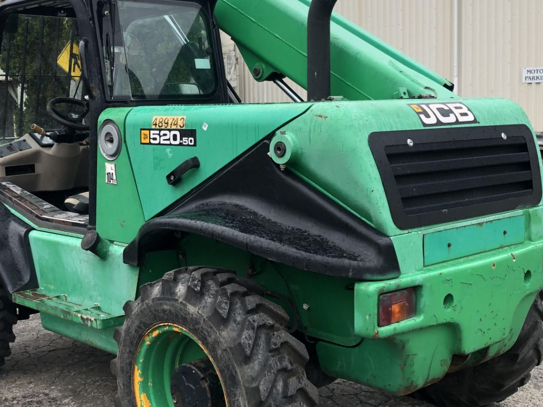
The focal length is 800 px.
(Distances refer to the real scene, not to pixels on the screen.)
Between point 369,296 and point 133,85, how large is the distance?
180 centimetres

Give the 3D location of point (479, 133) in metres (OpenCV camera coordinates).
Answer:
(0.87, -0.30, 3.43)

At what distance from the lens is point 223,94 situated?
14.7 feet

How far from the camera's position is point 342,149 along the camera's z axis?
289cm

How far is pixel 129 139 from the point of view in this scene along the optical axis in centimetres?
362

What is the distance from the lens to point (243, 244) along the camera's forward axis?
292 centimetres

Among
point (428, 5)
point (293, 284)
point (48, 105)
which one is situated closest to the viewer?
point (293, 284)

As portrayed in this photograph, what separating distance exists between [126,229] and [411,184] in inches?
54.3

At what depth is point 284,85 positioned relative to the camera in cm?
481

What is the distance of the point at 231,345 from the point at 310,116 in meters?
0.89

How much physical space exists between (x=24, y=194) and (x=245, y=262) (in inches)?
67.4

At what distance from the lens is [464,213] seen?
3.22 metres

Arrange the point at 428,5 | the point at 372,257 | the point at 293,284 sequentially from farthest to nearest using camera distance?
the point at 428,5 > the point at 293,284 > the point at 372,257

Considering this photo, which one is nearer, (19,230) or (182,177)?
(182,177)

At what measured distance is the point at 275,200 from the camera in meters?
3.07

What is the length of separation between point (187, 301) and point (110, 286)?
898mm

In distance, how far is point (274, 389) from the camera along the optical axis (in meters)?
2.84

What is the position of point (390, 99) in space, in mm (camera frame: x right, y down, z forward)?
(549, -484, 3761)

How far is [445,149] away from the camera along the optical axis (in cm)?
325

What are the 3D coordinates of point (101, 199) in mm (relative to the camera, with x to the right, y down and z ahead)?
(-827, -19, 3815)

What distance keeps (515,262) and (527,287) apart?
0.46 feet

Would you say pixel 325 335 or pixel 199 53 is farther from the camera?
pixel 199 53
